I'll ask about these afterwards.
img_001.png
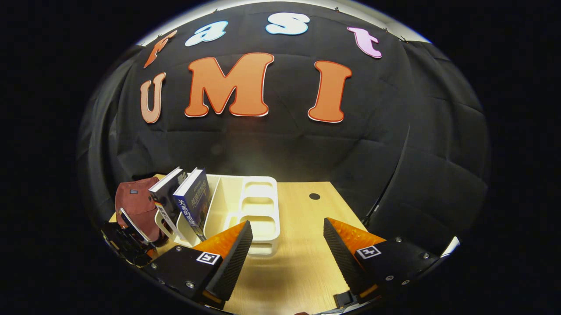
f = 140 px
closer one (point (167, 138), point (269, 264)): point (269, 264)
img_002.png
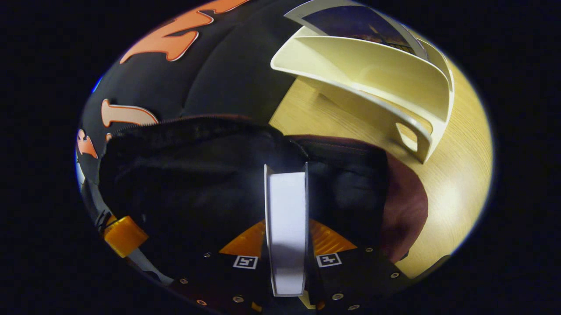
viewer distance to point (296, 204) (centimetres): 11.0
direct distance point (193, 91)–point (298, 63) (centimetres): 28.9
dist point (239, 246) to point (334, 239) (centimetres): 7.5
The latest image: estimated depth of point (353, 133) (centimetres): 25.1
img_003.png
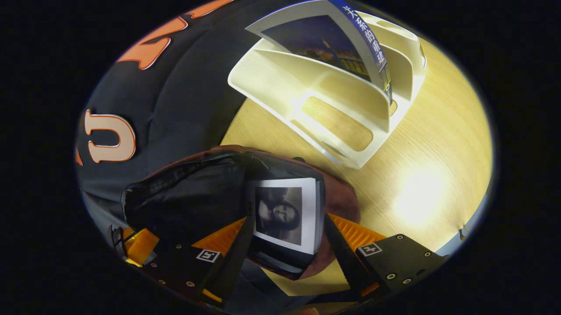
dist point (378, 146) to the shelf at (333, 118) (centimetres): 11.2
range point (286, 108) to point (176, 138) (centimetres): 39.1
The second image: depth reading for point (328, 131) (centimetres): 29.2
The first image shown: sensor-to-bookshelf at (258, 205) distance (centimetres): 36.3
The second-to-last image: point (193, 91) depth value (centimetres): 28.1
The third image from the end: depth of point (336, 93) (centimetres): 46.8
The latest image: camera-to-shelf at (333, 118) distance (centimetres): 26.4
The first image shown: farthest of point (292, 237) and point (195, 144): point (195, 144)
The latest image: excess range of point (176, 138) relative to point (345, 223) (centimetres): 27.3
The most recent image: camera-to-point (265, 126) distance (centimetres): 38.1
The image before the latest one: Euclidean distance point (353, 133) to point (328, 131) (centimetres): 5.8
